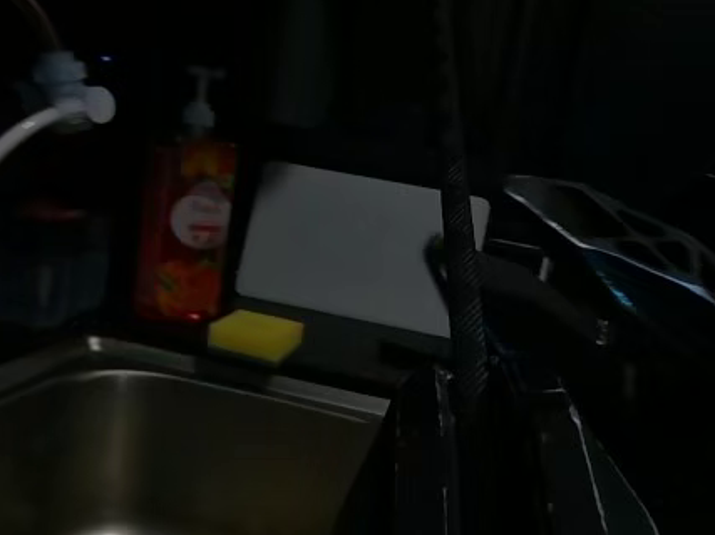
Input: whats closer to the camera the surface at [240, 326] or the surface at [243, 254]
1) the surface at [243, 254]
2) the surface at [240, 326]
Output: 2
Input: For this image, is the surface at [87, 91] less than 90 centimetres away from the camera?
1) Yes
2) No
Output: 1
Input: Tell me the distance from the viewpoint to the surface at [241, 351].
1) 67.7 centimetres
2) 116.8 centimetres
Output: 1
Input: the surface at [252, 256] vs the surface at [183, 248], which is further away
1) the surface at [183, 248]
2) the surface at [252, 256]
Output: 2
Input: Depth estimate for the surface at [139, 256], please.
1) 75.7 centimetres
2) 118.3 centimetres
3) 48.5 centimetres
4) 184.7 centimetres
Output: 1
Input: distance from the surface at [241, 351] to the surface at [139, 256]?
1) 17.5 centimetres
2) 36.5 centimetres
Output: 1
Input: What is the distance between the surface at [87, 91] and the surface at [252, 256], measured point to point?
1) 135.9 centimetres
2) 75.7 centimetres
3) 42.2 centimetres
Output: 3
